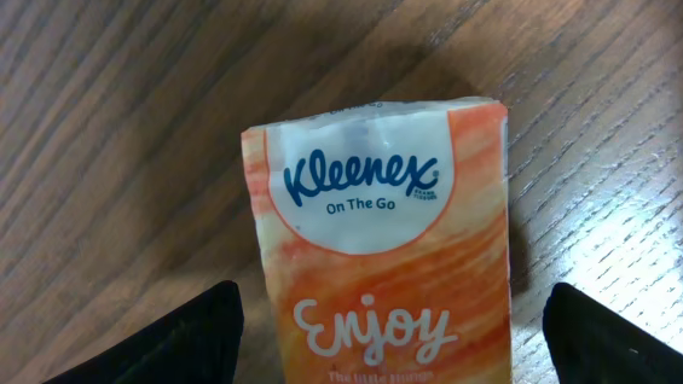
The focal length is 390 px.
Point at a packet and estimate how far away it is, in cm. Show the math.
Location: (377, 184)
Endpoints: (260, 244), (506, 239)
Size in pixels = √((506 - 260)² + (244 - 239)²) = 246 px
True size ≈ 4.6 cm
Depth = focal length · true size / size in pixels = 390 · 4.6 / 246 = 7.3 cm
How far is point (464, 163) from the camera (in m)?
0.07
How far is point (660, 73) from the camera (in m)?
0.09
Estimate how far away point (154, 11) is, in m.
0.10
